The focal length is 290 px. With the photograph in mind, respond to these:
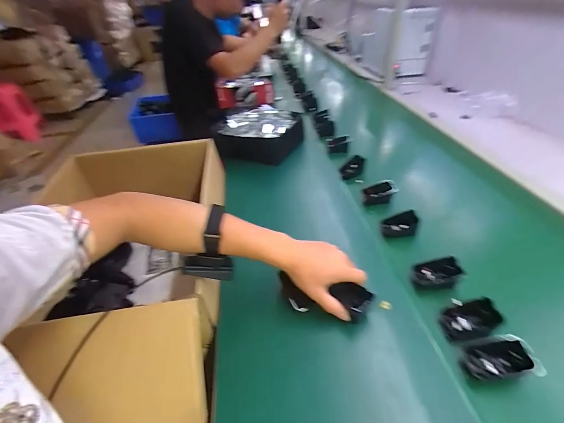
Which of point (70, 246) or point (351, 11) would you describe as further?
point (351, 11)

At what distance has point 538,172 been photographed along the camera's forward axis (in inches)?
47.39

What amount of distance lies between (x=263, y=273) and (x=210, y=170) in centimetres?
47.8

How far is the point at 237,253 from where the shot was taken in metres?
0.410

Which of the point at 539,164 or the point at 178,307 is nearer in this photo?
the point at 178,307

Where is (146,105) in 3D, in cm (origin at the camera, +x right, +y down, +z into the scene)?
(-107.0, -83.4, 226.5)

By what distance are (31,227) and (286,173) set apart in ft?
2.101

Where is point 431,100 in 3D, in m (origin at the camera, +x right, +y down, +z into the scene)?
(0.665, -0.493, 1.278)

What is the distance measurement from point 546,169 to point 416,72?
0.699 metres

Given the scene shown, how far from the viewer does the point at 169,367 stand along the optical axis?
15.89 inches

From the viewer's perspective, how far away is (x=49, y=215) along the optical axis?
0.294 metres

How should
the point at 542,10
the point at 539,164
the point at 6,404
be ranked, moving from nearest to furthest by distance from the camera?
1. the point at 6,404
2. the point at 542,10
3. the point at 539,164

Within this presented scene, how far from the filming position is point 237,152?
0.828 metres

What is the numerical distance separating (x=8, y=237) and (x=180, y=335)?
0.783ft

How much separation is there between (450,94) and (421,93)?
116 millimetres

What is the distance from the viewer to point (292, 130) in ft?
2.710

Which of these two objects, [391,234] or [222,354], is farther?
[391,234]

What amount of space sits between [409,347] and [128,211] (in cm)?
43.1

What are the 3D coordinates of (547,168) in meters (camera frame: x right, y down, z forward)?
(1.085, -0.174, 1.175)

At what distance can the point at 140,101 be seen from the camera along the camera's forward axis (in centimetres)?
221.8

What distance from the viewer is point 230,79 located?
4.421 feet

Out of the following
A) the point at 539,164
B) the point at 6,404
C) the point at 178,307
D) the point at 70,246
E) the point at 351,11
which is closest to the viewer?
the point at 6,404

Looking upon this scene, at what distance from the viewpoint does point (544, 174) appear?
3.876 ft
